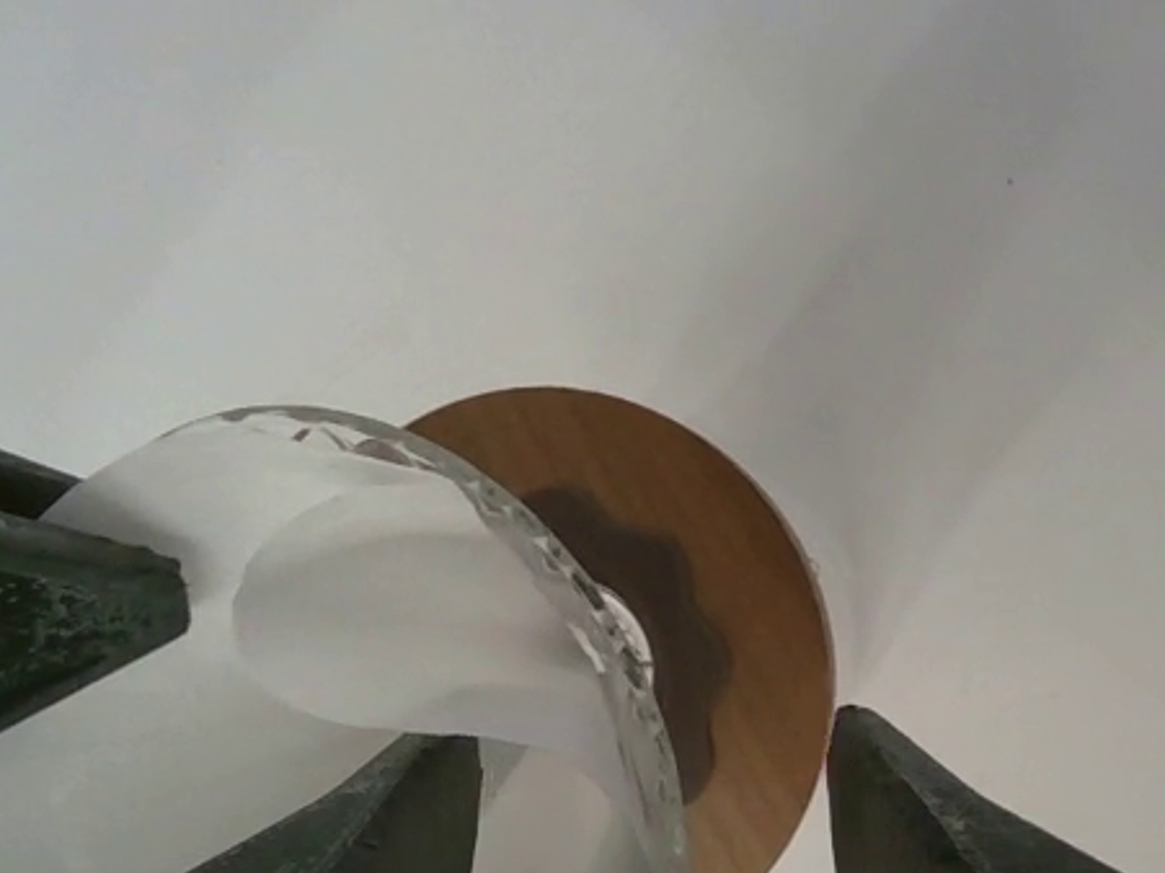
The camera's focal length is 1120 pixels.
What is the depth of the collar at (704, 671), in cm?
18.6
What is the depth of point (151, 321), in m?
0.369
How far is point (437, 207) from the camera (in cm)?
34.4
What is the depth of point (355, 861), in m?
0.091
